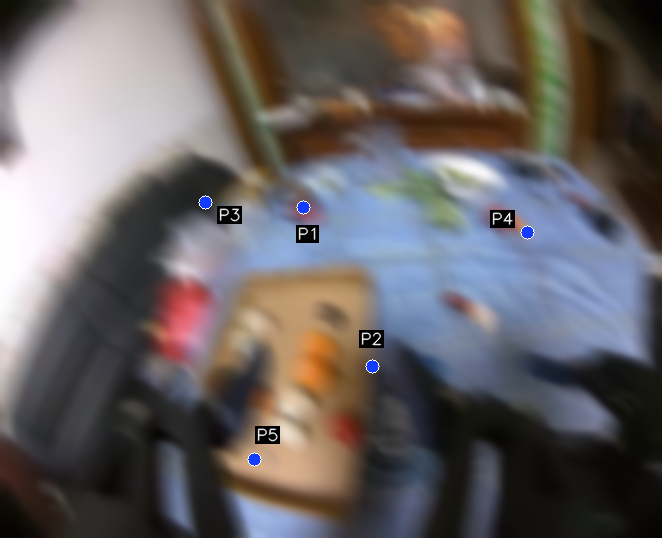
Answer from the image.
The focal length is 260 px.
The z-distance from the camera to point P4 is 348 mm.
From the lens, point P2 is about 281 mm away.
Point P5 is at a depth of 224 mm.
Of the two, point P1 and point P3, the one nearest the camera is point P1.
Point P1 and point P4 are 430 mm apart.
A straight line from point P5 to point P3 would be 1170 mm long.
